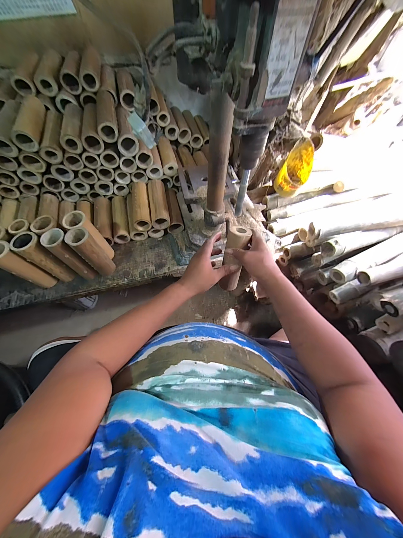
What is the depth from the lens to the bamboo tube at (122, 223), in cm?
66.8
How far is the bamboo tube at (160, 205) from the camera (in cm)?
64.5
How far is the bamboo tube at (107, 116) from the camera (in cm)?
55.9
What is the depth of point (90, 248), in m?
0.505
